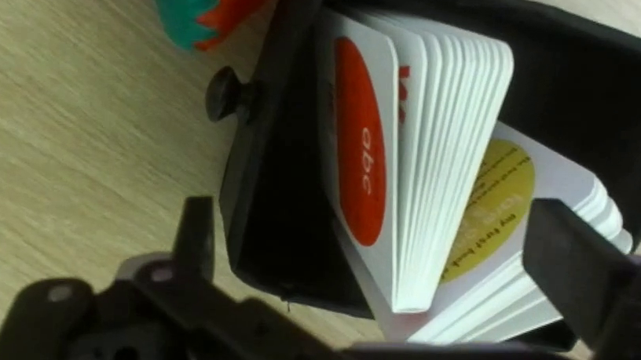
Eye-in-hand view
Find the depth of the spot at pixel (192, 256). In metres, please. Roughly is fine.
about 0.12 m
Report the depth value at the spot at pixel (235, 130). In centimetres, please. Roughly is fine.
about 28 cm
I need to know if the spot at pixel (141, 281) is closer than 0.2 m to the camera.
yes
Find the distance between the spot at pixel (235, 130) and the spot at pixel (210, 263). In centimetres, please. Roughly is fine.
about 15 cm
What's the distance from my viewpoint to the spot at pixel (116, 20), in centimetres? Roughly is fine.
about 25 cm
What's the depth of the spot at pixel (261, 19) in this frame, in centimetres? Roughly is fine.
about 26 cm
